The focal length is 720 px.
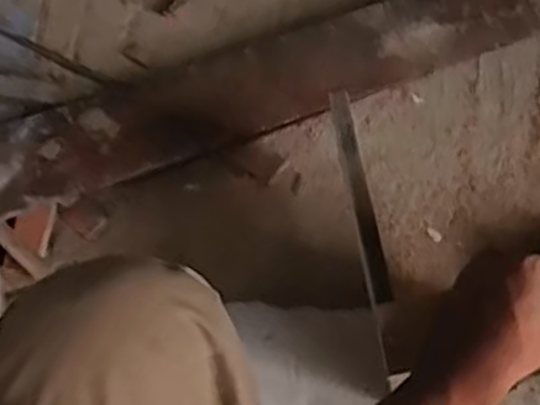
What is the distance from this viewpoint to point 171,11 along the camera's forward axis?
948 millimetres

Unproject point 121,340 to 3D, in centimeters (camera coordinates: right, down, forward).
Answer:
(-6.6, 6.2, 35.4)

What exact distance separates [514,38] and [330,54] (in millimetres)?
226

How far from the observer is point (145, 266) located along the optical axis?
1.249 feet

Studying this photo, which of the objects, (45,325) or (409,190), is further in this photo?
(409,190)

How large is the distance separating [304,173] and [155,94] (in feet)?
0.633

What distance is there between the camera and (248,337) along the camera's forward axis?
68.6 centimetres

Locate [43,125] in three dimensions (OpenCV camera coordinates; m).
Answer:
(-0.249, -0.089, 0.858)

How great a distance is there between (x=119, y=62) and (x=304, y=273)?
0.366 metres

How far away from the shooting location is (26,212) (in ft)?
2.708

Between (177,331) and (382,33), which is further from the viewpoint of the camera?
(382,33)

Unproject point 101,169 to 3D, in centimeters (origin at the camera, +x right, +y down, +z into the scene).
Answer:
(-18.1, -3.8, 83.7)

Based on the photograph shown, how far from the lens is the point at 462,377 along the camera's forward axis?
1.415 feet

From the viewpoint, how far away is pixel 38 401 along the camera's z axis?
1.141 ft

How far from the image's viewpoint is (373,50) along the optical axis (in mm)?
841

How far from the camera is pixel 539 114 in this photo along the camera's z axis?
810 millimetres

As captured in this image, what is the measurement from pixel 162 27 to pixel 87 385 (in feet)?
2.224

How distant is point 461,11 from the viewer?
0.838 metres

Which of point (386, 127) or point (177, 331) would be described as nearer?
point (177, 331)

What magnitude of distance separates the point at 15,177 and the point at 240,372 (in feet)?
1.780

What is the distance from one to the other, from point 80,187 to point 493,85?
1.593ft
